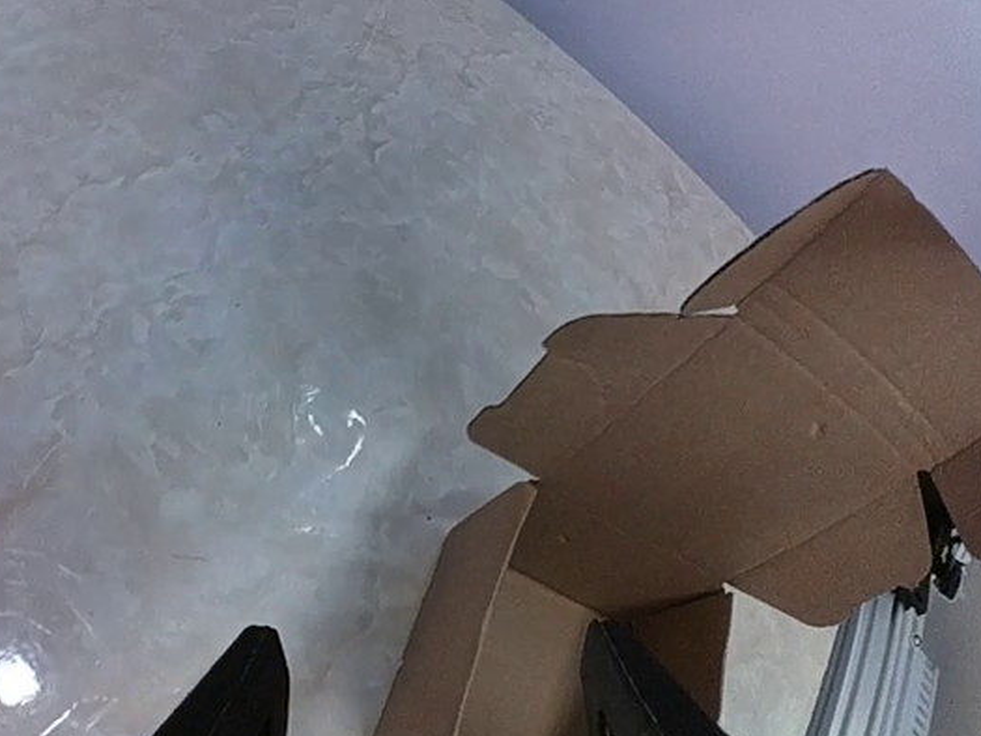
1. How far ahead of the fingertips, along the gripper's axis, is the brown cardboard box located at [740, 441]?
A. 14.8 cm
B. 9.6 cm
B. 9.6 cm
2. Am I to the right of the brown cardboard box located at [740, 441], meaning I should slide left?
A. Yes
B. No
B. No
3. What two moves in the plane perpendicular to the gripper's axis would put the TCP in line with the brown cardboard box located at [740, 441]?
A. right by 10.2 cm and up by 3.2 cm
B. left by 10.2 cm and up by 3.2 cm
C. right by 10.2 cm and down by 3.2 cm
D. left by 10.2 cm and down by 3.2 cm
C. right by 10.2 cm and down by 3.2 cm
